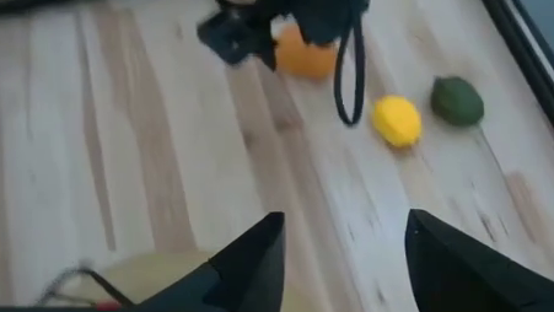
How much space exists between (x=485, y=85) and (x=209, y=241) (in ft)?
1.398

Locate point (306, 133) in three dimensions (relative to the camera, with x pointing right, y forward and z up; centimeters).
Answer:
(4.0, 52.3, 3.0)

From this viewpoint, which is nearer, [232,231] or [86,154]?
[232,231]

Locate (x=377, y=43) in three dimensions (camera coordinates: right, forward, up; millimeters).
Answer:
(146, 565, 163)

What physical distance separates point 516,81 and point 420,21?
162 millimetres

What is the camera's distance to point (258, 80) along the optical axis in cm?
55.4

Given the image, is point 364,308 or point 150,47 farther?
point 150,47

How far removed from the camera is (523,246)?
0.455 metres

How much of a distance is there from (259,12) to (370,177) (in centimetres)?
24.4

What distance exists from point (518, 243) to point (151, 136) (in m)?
0.481

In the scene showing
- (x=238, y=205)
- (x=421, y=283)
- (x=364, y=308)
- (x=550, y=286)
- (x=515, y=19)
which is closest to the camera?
(x=550, y=286)

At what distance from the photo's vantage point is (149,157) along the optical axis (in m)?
0.523

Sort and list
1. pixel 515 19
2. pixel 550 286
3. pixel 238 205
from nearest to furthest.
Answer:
pixel 550 286 → pixel 238 205 → pixel 515 19

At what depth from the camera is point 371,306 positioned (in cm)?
44.4

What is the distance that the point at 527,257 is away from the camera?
1.477 feet

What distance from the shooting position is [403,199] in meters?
0.485

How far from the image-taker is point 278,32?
0.568m

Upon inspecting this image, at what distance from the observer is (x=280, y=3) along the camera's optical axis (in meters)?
0.361

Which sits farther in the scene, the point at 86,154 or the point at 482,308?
the point at 86,154

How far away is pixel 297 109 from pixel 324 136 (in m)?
0.053

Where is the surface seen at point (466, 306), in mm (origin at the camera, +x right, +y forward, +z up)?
(35, 69, -28)

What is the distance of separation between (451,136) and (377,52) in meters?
0.159

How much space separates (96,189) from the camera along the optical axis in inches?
20.16
